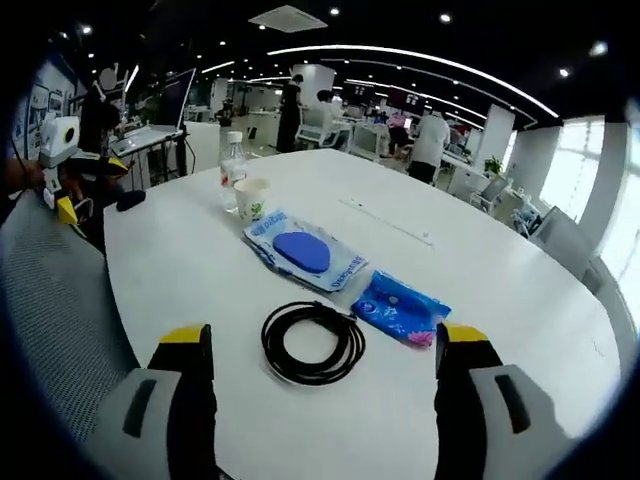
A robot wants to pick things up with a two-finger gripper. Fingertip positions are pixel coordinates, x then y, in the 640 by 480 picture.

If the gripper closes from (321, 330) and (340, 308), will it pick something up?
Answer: Yes

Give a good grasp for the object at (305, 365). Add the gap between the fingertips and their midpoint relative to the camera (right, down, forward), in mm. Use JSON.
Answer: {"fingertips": [[325, 344], [371, 354]], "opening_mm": 59, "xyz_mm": [30, 140, 230]}

